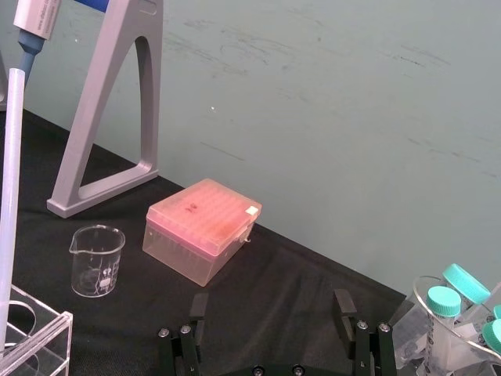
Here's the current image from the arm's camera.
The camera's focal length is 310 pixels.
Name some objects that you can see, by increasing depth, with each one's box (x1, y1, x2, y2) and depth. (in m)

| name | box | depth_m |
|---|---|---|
| white plastic tube | [0, 69, 25, 351] | 0.158 |
| white plastic tube | [416, 316, 455, 376] | 0.227 |
| small glass beaker | [70, 225, 125, 298] | 0.264 |
| gray pipette stand | [47, 0, 163, 218] | 0.285 |
| pink pipette tip box | [143, 179, 262, 286] | 0.291 |
| gray pipette stand | [0, 52, 8, 111] | 0.481 |

